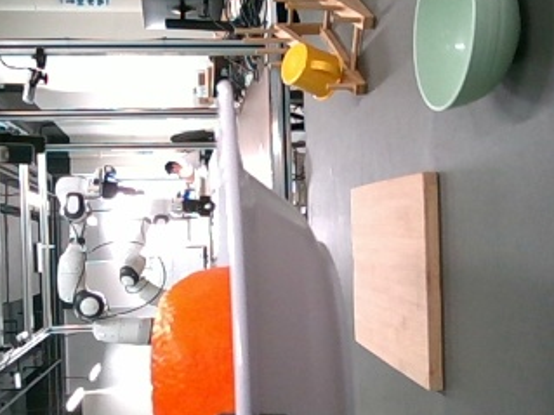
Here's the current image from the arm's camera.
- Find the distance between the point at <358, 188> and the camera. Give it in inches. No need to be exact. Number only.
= 39
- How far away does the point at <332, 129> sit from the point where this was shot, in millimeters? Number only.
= 1219
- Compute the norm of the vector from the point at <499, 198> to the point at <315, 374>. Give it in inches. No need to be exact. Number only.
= 18
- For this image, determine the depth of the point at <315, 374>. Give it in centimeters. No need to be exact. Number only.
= 18
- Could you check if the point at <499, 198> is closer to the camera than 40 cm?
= No.
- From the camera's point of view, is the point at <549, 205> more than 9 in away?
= Yes.
